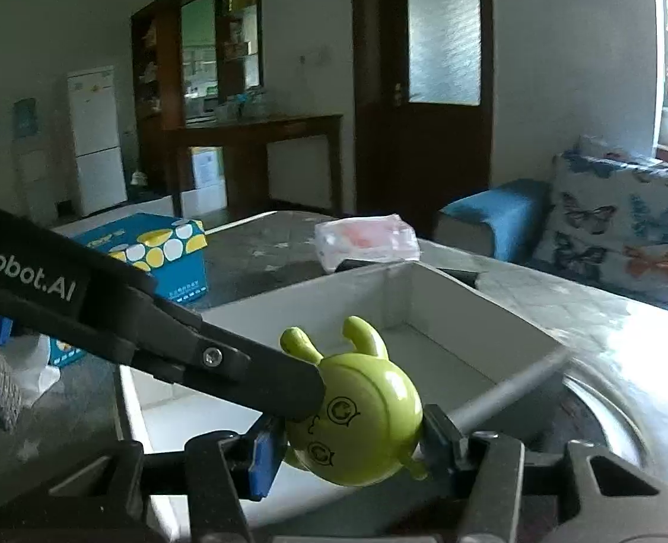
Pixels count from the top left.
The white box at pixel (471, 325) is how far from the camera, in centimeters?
Roughly 37.0 centimeters.
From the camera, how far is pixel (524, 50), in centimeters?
About 170.8 centimeters from the camera.
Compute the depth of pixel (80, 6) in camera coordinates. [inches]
About 135.8 inches.
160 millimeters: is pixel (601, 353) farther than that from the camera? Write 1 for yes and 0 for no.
1
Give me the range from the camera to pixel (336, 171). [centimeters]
265.7 centimeters, roughly.
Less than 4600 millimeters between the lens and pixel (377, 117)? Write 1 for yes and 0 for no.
1
